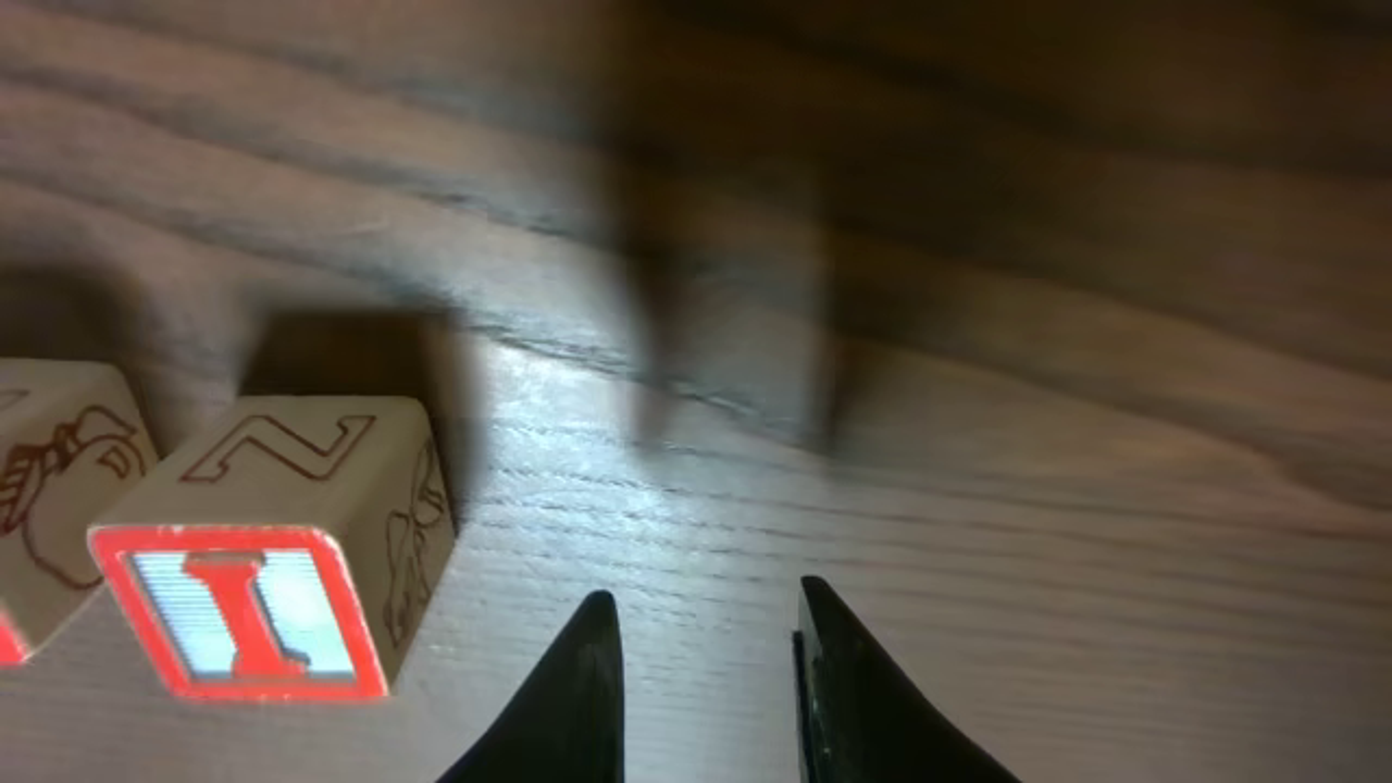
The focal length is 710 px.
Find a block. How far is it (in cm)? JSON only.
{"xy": [272, 547], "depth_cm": 8.1}
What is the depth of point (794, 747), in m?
0.142
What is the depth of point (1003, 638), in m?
0.126
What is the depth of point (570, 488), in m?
0.112
